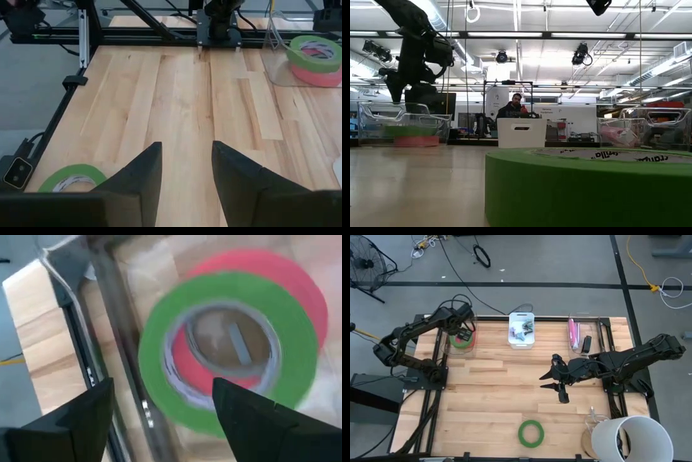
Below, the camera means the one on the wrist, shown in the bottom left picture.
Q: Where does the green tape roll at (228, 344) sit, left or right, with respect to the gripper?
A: right
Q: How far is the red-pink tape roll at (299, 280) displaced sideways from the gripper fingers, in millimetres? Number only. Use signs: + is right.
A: 100
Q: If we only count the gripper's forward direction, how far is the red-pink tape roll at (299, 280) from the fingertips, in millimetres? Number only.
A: 62
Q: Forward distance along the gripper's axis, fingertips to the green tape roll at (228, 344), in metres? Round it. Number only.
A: 0.08
